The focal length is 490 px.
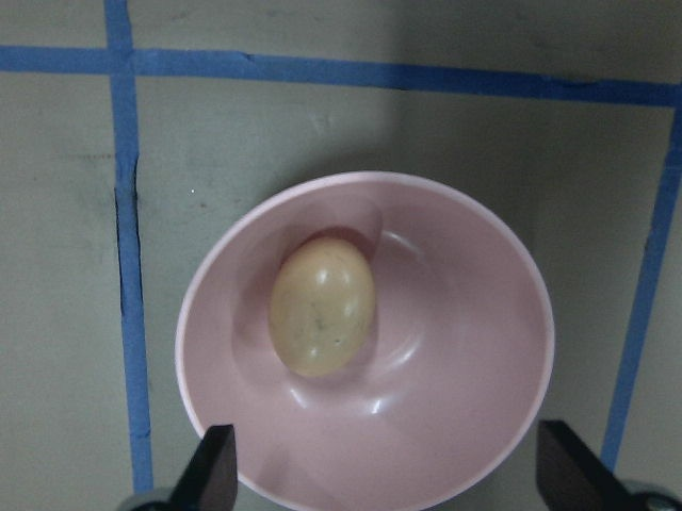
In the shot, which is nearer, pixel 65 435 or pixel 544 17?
pixel 544 17

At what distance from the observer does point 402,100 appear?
0.677 feet

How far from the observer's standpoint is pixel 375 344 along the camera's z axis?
227 mm

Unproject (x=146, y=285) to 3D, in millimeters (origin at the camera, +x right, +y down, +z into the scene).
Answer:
(-89, 14, 220)

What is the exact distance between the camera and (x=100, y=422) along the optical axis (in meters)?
0.24

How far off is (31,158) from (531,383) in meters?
0.22

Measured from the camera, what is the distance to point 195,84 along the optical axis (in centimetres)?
20.0

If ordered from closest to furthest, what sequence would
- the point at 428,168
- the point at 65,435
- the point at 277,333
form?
the point at 277,333 → the point at 428,168 → the point at 65,435

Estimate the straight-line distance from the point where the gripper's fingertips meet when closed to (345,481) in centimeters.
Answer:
5.3

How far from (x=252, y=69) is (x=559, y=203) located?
0.478 ft

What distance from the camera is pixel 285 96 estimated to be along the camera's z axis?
0.667ft

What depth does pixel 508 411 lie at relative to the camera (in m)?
0.19

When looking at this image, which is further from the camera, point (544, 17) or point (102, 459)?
point (102, 459)

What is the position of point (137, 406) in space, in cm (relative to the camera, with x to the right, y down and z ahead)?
(-9.9, 7.2, 23.5)

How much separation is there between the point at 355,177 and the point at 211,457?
0.09 metres

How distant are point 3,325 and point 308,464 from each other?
151 mm

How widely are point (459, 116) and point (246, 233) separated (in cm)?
10.5

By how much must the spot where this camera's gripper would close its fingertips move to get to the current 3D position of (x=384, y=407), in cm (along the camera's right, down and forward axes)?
(0.6, 1.1, 6.2)

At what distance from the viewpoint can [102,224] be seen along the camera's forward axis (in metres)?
0.21

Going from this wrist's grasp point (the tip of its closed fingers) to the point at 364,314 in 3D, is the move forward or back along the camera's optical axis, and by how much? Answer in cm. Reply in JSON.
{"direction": "forward", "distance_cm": 3.2}

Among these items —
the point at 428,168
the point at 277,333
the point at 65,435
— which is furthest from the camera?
the point at 65,435

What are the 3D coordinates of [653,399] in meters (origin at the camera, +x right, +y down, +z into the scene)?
(0.157, 0.074, 0.251)

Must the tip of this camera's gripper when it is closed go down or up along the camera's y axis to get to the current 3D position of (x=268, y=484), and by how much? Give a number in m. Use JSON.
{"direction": "down", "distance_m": 0.030}

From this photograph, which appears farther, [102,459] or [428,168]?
[102,459]

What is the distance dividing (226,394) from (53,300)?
9.4 cm

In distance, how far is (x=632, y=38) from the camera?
205 millimetres

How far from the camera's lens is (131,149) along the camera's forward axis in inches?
8.08
